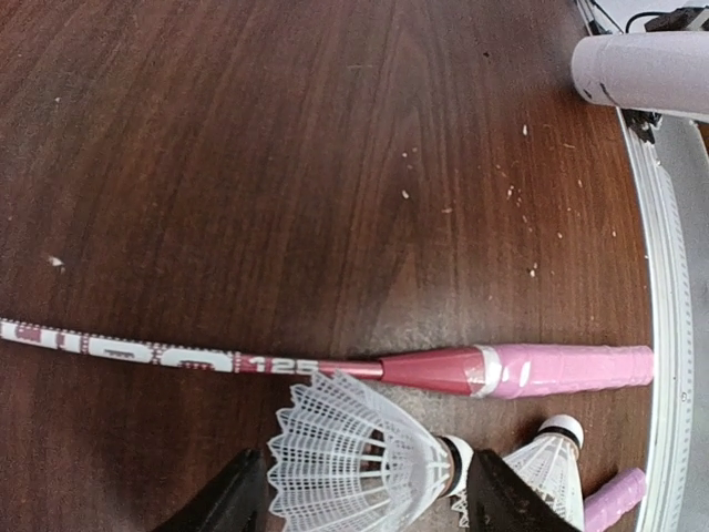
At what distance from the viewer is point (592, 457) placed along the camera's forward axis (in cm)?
20.1

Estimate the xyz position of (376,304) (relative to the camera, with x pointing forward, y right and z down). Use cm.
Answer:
(15.4, 0.5, 1.1)

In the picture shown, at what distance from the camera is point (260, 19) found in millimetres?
158

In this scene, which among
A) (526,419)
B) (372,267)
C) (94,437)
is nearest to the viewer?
(94,437)

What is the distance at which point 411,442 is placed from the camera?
4.16 inches

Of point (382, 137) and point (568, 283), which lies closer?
point (382, 137)

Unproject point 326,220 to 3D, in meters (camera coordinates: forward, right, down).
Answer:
(0.152, -0.016, -0.024)

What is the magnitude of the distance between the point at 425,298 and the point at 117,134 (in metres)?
0.151

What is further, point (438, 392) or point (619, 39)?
point (619, 39)

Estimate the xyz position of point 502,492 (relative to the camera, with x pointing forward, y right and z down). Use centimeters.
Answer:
(6.7, 3.0, 4.6)

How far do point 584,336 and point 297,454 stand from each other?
0.196 metres

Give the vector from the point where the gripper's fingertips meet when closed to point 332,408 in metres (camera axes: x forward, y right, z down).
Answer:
(0.020, -0.011, -0.012)

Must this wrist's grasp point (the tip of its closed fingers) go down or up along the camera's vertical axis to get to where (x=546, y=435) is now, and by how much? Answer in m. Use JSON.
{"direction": "down", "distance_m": 0.027}

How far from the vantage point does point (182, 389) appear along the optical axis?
11.6 centimetres

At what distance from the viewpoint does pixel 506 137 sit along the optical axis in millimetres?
216

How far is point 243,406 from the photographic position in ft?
0.408

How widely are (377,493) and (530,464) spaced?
8.4cm

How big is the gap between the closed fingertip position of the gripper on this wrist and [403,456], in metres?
0.016

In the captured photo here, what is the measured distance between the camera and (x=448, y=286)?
0.172m

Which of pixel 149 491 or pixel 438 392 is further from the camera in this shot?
pixel 438 392

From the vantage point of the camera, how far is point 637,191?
303mm

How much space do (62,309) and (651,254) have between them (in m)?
0.434

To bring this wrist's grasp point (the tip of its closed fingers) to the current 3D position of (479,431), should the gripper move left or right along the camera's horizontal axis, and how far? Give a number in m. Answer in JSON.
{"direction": "right", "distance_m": 0.054}

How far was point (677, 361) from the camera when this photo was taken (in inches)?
11.05

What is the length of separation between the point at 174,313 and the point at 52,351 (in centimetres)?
5.0

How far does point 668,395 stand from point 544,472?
0.258 metres

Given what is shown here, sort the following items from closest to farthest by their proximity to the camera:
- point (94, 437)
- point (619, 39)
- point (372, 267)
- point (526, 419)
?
1. point (94, 437)
2. point (372, 267)
3. point (526, 419)
4. point (619, 39)
